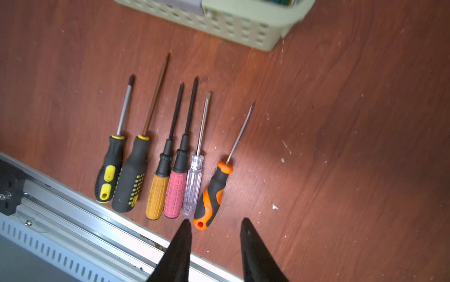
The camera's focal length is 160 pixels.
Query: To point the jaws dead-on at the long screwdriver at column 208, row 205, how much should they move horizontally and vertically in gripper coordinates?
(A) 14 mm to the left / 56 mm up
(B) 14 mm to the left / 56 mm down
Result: (B) 14 mm to the left / 56 mm down
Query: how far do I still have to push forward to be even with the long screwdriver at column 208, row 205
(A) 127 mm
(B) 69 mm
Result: (B) 69 mm
